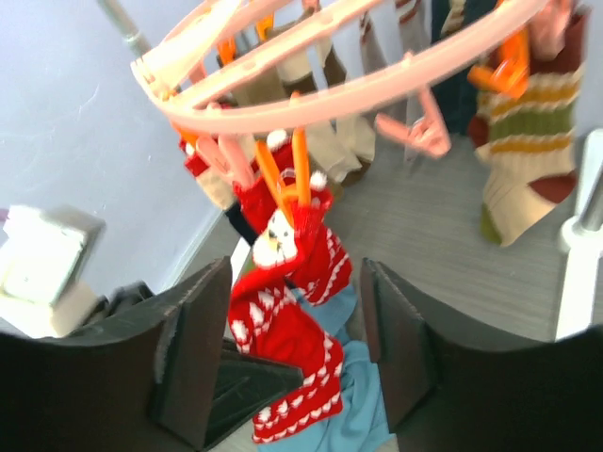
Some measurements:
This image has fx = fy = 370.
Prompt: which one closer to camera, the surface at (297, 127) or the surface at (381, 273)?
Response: surface at (381, 273)

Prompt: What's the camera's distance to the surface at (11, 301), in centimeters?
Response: 17.3

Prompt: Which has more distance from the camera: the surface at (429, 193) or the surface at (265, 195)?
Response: surface at (429, 193)

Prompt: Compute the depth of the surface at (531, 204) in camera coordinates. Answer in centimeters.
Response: 42.3

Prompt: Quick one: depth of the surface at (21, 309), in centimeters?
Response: 17.6

